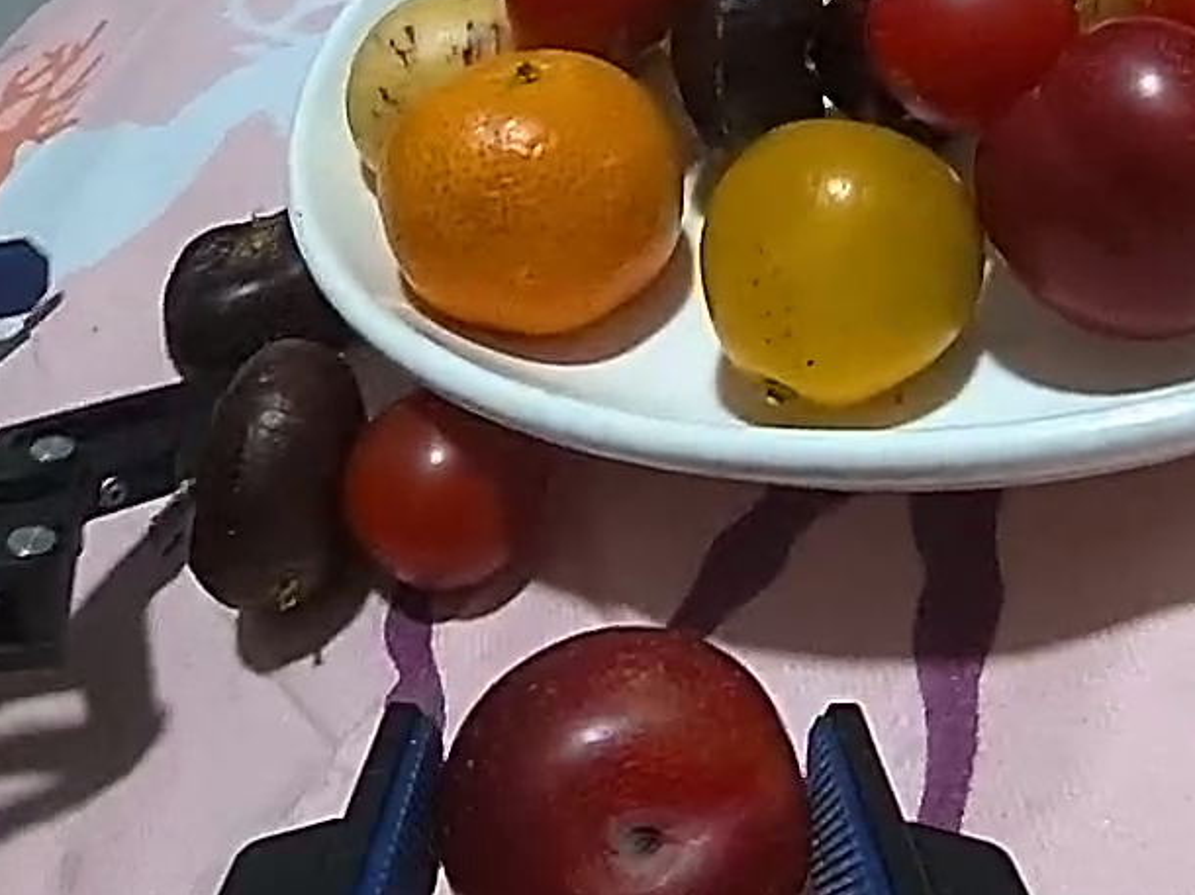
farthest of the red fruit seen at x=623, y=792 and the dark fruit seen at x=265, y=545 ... the dark fruit
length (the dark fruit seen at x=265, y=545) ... 1.6 inches
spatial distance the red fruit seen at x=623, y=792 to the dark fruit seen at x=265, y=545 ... 3.1 inches
